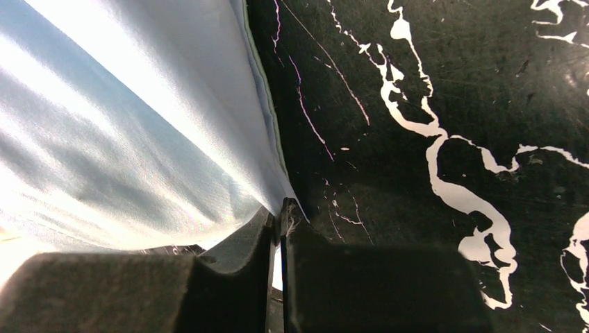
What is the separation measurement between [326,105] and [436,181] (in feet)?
0.19

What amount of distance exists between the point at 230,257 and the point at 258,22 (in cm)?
11.1

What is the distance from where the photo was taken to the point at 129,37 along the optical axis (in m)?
0.11

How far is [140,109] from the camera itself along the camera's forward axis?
152 millimetres

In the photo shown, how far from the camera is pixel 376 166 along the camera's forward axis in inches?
5.50

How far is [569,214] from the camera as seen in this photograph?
4.02 inches

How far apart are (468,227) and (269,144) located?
94mm

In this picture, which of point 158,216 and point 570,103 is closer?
point 570,103

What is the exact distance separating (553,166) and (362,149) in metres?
0.07

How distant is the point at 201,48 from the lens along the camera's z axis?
124mm

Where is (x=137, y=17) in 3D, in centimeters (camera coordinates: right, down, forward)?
(-5.9, -5.7, 11.2)

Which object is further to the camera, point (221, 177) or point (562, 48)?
point (221, 177)

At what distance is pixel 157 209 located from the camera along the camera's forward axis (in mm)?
177

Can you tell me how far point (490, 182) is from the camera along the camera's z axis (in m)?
0.11

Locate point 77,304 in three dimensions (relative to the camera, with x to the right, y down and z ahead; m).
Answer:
(-0.022, 0.014, 0.030)

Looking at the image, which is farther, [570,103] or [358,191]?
[358,191]

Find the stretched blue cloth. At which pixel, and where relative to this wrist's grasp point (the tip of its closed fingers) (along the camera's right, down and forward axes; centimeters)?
(125, 139), offset (-8.2, -3.4, 0.9)

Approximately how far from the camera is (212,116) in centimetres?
12.4
